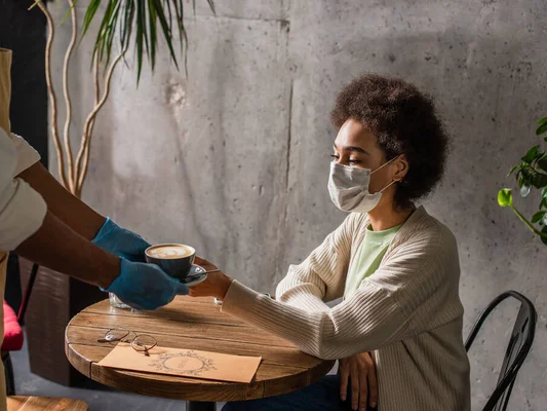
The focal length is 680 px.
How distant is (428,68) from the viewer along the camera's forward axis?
2.53 meters

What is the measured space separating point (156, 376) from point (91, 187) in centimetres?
196

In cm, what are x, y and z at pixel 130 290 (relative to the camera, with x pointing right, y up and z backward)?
(-30, -18, -142)

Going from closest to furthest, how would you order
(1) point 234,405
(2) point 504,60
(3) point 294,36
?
(1) point 234,405, (2) point 504,60, (3) point 294,36

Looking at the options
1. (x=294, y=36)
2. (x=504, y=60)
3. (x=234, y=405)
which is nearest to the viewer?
(x=234, y=405)

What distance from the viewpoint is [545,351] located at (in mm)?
2437

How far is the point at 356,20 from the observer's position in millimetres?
2656

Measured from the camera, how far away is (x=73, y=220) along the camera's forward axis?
1.80m

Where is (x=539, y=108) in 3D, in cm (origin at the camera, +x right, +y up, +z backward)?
(91, 33, -233)

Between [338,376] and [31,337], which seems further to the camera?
[31,337]

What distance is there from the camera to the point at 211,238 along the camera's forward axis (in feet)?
10.4

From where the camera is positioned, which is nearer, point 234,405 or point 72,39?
point 234,405

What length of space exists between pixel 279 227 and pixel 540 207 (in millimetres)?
1249

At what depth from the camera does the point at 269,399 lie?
6.29 ft

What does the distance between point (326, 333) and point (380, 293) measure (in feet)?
0.58

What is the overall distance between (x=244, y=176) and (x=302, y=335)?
4.54ft

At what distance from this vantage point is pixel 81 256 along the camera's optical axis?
1.32 metres

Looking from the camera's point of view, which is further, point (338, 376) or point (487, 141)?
point (487, 141)

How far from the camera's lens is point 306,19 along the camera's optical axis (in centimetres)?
278

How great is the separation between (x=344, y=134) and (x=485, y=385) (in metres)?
1.21

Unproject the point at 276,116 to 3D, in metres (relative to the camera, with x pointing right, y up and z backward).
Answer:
(0.01, 0.38, -2.92)

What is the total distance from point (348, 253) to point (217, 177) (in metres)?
1.04

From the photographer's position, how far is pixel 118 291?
141 centimetres
